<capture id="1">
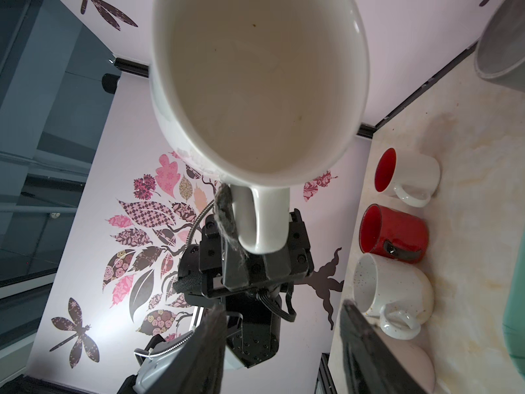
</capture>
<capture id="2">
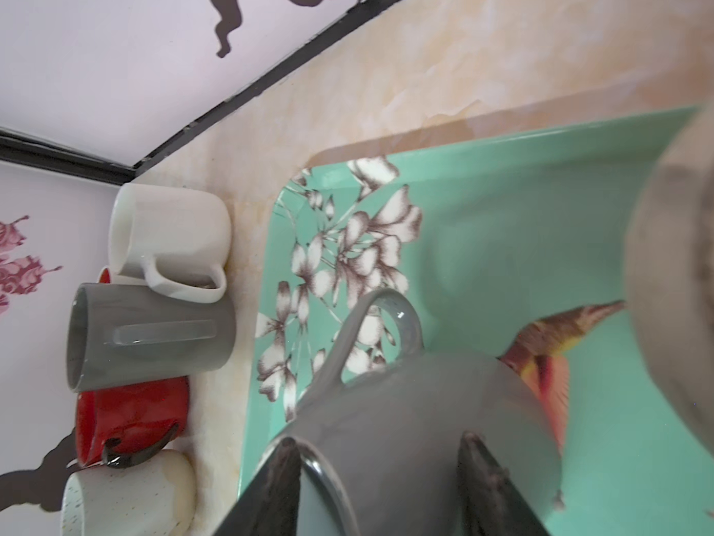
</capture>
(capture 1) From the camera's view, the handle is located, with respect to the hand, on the right.
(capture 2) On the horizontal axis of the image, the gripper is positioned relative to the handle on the right.
